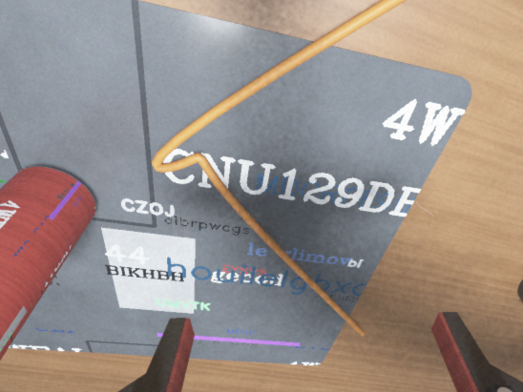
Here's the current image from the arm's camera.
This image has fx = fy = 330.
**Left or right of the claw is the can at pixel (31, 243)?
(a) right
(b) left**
(b) left

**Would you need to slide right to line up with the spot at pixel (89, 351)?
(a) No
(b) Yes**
(a) No

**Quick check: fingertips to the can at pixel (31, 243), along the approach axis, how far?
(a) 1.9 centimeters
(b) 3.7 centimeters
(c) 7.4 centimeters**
(c) 7.4 centimeters

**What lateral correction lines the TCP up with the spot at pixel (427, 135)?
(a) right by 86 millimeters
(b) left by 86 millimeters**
(a) right by 86 millimeters

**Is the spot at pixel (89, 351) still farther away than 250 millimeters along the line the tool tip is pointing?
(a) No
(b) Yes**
(a) No

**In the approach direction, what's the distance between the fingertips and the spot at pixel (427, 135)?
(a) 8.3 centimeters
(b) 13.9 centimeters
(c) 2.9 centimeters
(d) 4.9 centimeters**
(b) 13.9 centimeters

